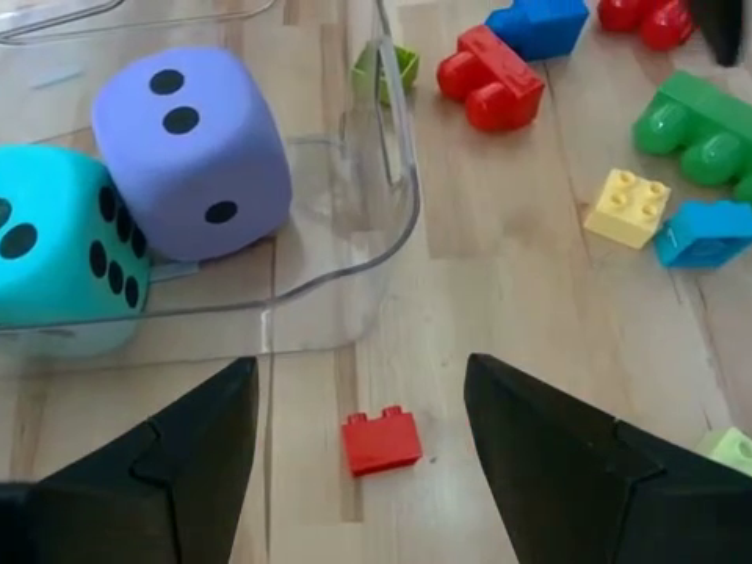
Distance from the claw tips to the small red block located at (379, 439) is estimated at 4.6 in.
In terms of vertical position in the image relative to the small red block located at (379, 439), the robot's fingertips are further up.
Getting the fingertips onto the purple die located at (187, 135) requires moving 2.8 in to the left, 1.6 in up and 5.6 in forward.
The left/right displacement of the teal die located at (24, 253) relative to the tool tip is 5.2 in to the left.
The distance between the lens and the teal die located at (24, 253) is 8.1 in.
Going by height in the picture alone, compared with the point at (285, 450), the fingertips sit higher.
